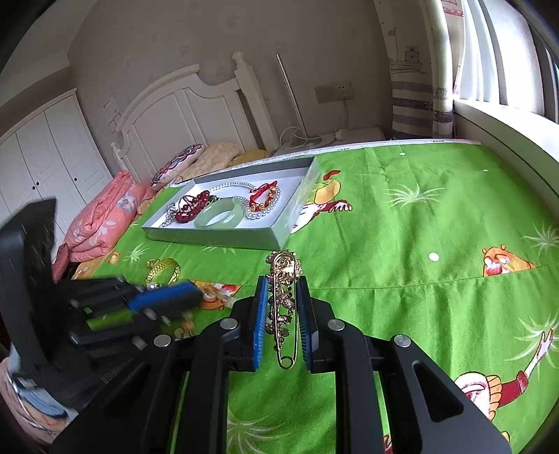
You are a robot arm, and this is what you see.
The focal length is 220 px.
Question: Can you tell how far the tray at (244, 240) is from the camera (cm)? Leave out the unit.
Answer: 23.3

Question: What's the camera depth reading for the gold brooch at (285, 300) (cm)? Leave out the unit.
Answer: 11.6

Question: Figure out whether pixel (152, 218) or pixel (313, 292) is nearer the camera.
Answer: pixel (313, 292)

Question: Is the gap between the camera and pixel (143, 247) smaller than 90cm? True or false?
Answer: true

